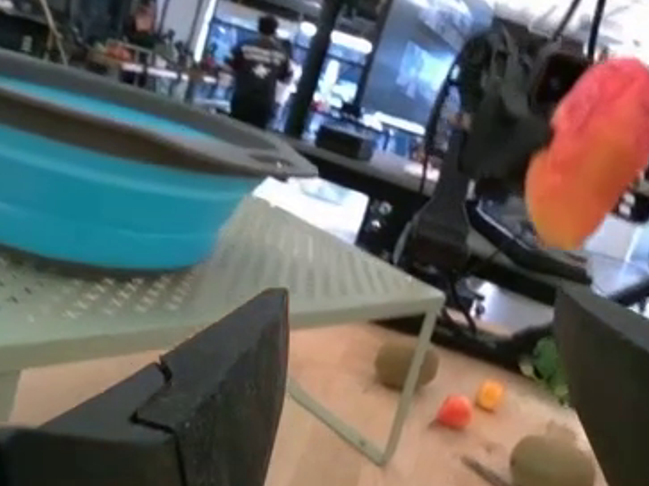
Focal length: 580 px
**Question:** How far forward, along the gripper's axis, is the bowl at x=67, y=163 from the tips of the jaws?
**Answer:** Approx. 127 mm

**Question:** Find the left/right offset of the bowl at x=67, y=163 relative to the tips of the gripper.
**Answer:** 131 mm to the left

